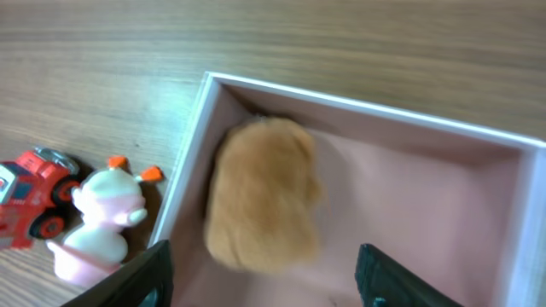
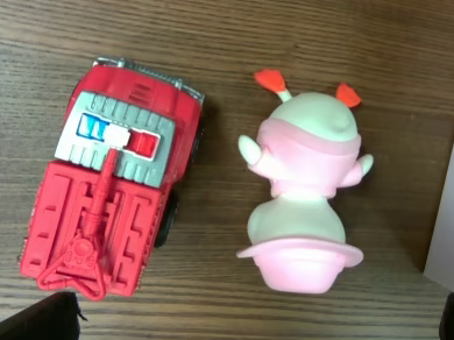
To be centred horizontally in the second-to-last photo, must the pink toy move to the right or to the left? right
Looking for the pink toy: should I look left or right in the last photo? right
